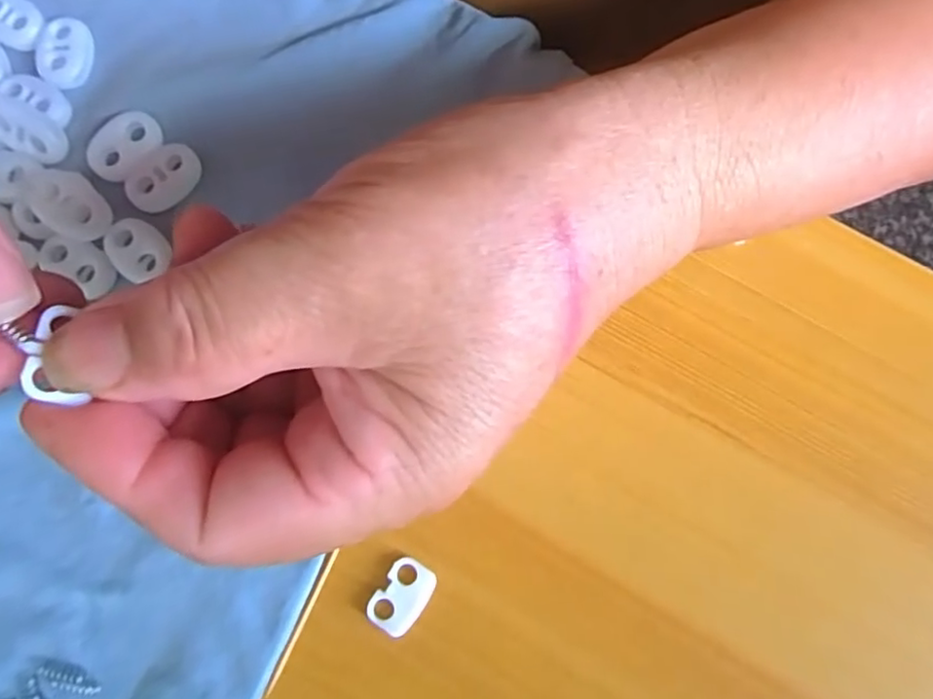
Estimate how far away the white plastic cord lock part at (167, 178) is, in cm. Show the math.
Edge pixels: (131, 202), (194, 152)
True span ≈ 2.3 cm
Span in the image = √((194 - 131)² + (202 - 152)²) = 80 px
Focal length ≈ 640 px
Depth = focal length × true span / span in the image = 640 × 2.3 / 80 = 18.4 cm
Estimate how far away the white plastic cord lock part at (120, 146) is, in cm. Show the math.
Edge pixels: (93, 171), (151, 116)
True span ≈ 2.3 cm
Span in the image = √((151 - 93)² + (171 - 116)²) = 80 px
Depth = focal length × true span / span in the image = 640 × 2.3 / 80 = 18.4 cm
